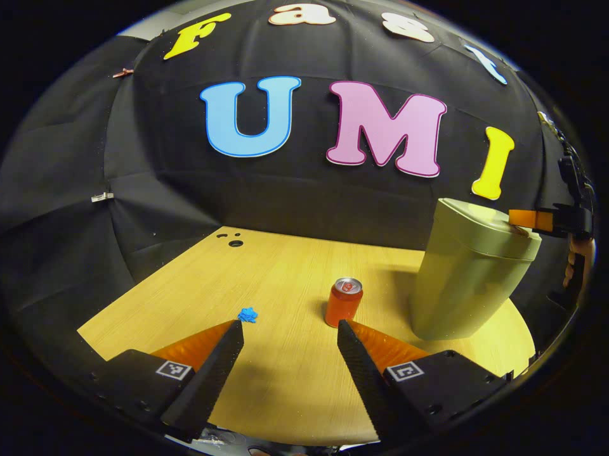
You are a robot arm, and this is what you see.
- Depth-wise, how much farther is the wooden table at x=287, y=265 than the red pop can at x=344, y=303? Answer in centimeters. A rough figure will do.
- 26cm.
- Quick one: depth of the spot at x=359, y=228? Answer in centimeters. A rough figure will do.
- 69cm.
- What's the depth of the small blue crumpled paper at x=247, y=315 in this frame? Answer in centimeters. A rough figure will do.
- 37cm.
